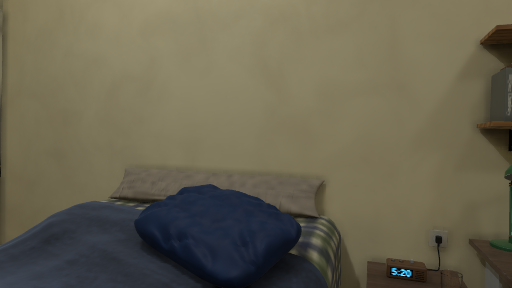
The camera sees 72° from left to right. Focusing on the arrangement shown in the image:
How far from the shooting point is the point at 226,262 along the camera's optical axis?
1160mm

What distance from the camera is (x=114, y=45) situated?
2345mm

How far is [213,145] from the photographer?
6.977 ft

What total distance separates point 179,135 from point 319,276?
4.162ft

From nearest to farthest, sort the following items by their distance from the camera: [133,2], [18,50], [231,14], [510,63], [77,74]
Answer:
1. [510,63]
2. [231,14]
3. [133,2]
4. [77,74]
5. [18,50]

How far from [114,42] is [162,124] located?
66.2 centimetres

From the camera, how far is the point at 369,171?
1.85m

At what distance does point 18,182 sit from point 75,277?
69.97 inches

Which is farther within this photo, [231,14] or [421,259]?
[231,14]

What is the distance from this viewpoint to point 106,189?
2.37 metres

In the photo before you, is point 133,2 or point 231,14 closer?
point 231,14

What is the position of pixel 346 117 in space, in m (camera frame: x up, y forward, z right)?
(0.142, 1.883, 0.484)

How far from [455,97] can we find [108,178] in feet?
6.96

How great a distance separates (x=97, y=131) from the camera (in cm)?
239.4

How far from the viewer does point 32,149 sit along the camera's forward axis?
2.58 metres

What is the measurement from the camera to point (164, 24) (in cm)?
222.5

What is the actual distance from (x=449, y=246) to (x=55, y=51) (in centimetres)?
275.5

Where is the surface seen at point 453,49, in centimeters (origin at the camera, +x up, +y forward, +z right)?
(46.2, 172.3, 96.6)

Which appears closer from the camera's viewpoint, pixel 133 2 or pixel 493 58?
pixel 493 58

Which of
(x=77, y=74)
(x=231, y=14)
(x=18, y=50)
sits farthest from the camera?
(x=18, y=50)

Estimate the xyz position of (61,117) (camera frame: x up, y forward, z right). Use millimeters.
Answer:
(187, 2491, -1375)

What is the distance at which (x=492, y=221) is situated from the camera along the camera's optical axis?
5.503 ft

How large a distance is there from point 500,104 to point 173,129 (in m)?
1.72
